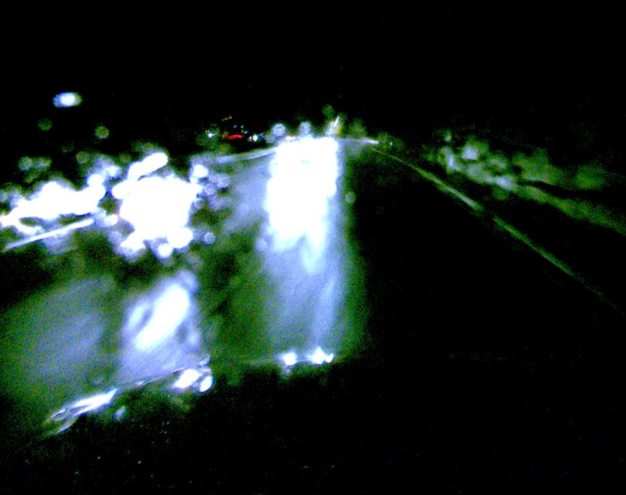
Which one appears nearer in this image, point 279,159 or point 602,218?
point 602,218

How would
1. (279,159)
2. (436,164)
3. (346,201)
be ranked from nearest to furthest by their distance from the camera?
(346,201) < (436,164) < (279,159)

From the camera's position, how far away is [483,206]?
432 inches

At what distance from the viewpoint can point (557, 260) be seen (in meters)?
6.60

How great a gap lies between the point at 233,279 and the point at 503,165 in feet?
27.5

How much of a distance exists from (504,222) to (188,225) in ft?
16.1

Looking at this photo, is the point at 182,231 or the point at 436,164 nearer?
the point at 182,231

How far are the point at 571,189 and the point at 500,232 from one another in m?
1.47

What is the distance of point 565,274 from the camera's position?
5.91 meters

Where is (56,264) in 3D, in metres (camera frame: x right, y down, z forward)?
(-3.09, 0.17, 7.51)

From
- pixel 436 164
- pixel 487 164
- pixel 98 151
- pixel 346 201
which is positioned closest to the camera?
pixel 98 151

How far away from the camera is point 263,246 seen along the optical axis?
8.01 metres

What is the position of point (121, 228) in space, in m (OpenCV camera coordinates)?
(-2.60, -0.29, 8.28)

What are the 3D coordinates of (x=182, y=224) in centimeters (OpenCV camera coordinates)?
(-181, -34, 836)

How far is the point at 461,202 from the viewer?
12202 mm

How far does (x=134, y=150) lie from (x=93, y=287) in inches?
73.9

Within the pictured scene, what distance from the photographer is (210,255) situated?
8237 mm

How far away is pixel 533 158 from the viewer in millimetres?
10631

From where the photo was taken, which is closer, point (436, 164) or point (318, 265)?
point (318, 265)

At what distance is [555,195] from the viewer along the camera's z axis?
9467 mm

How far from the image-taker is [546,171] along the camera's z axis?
9999mm

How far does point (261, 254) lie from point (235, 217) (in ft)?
9.59

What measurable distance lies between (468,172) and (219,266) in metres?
12.6
